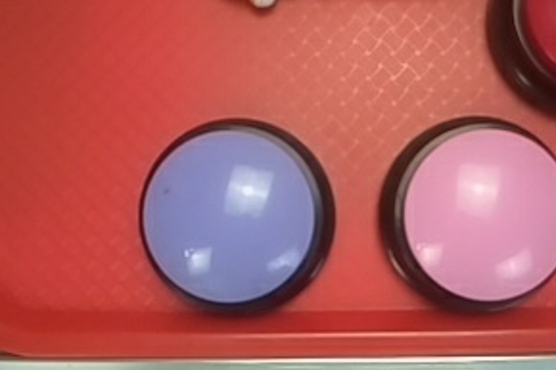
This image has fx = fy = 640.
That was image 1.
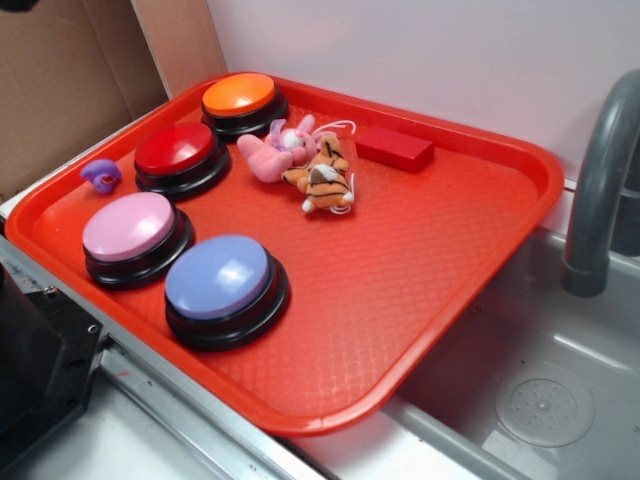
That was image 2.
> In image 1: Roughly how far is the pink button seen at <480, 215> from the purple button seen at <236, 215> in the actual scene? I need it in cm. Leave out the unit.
9.8
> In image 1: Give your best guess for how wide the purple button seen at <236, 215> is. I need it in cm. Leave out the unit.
7.8
